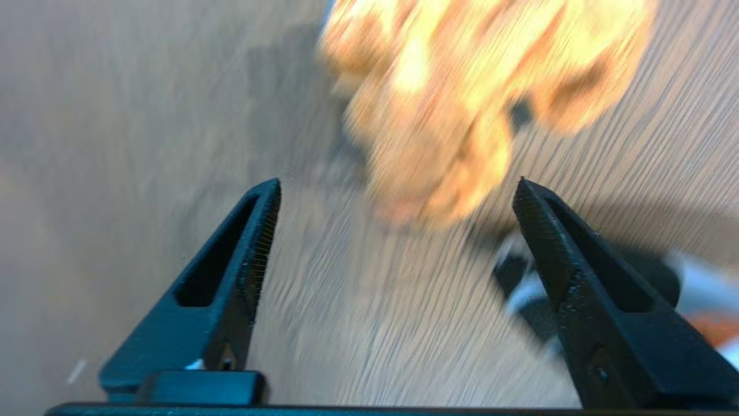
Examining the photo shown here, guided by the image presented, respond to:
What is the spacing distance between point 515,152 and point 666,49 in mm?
92

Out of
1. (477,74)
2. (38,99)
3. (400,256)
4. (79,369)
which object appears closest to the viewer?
(477,74)

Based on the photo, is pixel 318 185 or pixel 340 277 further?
pixel 340 277

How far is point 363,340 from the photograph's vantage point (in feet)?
0.998

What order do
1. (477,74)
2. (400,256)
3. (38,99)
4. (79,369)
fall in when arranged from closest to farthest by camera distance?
1. (477,74)
2. (38,99)
3. (400,256)
4. (79,369)

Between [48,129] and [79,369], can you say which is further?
[79,369]

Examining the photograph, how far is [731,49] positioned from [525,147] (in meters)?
0.116

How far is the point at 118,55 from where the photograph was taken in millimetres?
178

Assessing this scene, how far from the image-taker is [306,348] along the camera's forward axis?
30.5 centimetres

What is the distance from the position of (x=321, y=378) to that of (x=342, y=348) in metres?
0.046

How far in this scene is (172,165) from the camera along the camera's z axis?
0.211 m

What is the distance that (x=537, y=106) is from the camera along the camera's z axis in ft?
0.637

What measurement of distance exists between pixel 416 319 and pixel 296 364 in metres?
0.112

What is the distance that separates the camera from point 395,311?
288 millimetres

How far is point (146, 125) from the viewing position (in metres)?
0.198

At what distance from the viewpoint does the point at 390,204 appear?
0.232m

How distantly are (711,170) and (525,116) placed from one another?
140 mm

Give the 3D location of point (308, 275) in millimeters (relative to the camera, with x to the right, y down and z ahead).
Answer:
(-42, 47, 263)

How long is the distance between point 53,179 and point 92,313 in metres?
0.113

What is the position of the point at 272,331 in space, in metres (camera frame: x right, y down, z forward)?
(-0.076, 0.096, 0.292)

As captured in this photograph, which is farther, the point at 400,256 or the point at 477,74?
the point at 400,256

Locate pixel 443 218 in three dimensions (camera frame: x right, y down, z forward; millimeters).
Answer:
(48, 6, 238)

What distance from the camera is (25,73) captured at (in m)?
0.180
